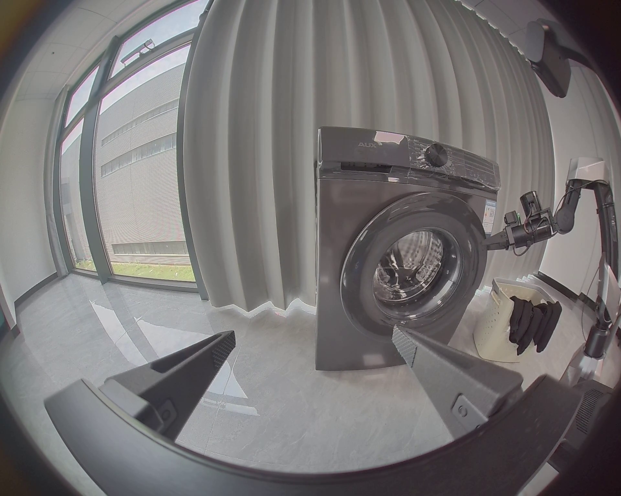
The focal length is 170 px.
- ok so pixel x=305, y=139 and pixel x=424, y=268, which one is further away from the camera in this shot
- pixel x=305, y=139
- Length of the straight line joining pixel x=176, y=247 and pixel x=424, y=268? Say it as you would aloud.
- one hundred sixty-one centimetres
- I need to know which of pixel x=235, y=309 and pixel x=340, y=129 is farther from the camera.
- pixel x=235, y=309
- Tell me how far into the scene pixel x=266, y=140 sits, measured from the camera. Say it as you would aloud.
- sixty-seven centimetres
